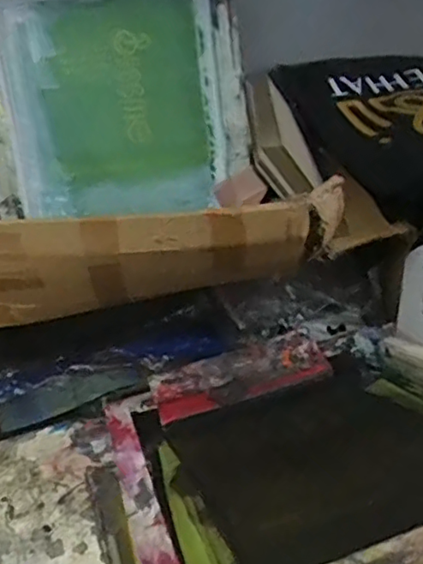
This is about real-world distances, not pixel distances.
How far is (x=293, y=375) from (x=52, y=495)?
351 millimetres

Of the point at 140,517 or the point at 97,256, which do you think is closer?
the point at 140,517

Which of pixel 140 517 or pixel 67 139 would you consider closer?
pixel 140 517

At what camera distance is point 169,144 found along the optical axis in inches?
35.30

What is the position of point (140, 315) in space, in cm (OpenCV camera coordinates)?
(-13.1, 6.1, 110.4)

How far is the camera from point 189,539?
0.522 m

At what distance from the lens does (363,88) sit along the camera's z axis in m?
1.212

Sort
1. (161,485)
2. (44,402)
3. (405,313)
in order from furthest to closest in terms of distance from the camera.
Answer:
1. (44,402)
2. (405,313)
3. (161,485)

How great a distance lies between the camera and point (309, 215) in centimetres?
78.7

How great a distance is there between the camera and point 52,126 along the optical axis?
86.0 cm

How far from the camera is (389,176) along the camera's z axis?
109.7 centimetres

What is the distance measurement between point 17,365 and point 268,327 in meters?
0.463

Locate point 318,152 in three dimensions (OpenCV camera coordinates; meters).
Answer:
(0.222, -0.270, 1.250)

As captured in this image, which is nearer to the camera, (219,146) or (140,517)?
(140,517)

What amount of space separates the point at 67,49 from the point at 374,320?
697 millimetres

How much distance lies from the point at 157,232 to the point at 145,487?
324 mm

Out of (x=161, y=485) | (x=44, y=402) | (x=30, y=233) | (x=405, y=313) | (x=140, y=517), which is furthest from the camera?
(x=44, y=402)

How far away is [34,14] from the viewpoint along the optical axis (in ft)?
2.642

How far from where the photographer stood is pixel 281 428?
2.281 feet

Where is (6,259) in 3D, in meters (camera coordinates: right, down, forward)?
(-0.263, -0.029, 0.762)

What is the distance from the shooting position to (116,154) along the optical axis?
888mm

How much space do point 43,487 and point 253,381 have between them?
308 millimetres

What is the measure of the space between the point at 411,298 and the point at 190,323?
0.431 m
